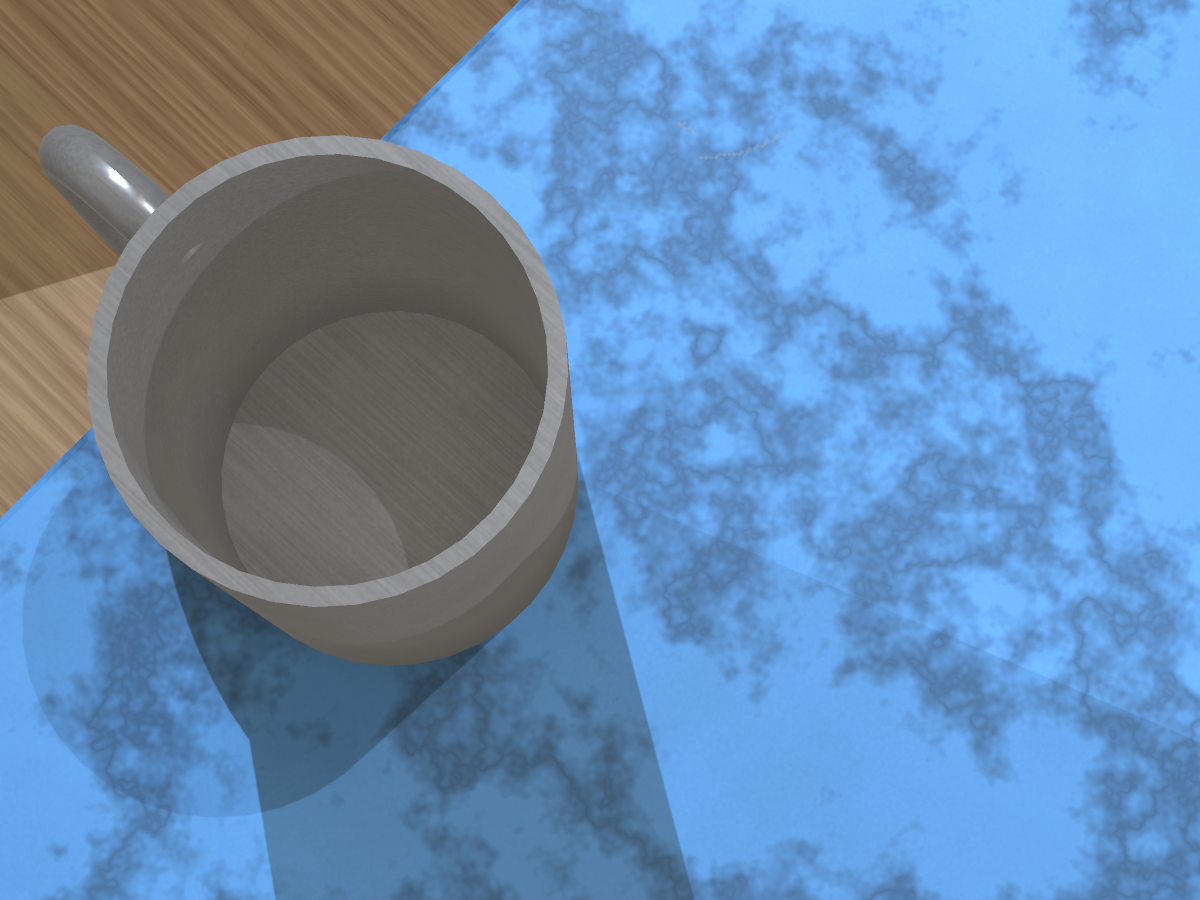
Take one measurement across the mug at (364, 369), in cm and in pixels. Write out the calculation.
Actual span ≈ 7.2 cm
Edge pixels: (93, 423), (564, 330)
Span in the image = √((564 − 93)² + (423 − 330)²) = 480 px
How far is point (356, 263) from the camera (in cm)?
42.2
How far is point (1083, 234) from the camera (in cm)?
46.7
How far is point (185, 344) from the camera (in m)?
0.400
